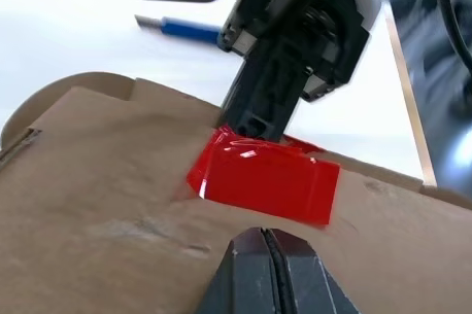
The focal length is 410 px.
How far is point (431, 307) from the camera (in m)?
0.108
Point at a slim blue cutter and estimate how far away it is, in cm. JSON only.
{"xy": [186, 28], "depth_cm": 35.0}
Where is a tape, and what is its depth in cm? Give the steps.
Pixel: (262, 181)
Edge pixels: (199, 157), (336, 191)
Apparent size = √((336 - 199)² + (191 - 157)²) = 141 px
Actual size ≈ 4.4 cm
Distance = focal length · actual size / apparent size = 410 · 4.4 / 141 = 12.8 cm
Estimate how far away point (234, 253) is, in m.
0.075
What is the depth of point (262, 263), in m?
0.071
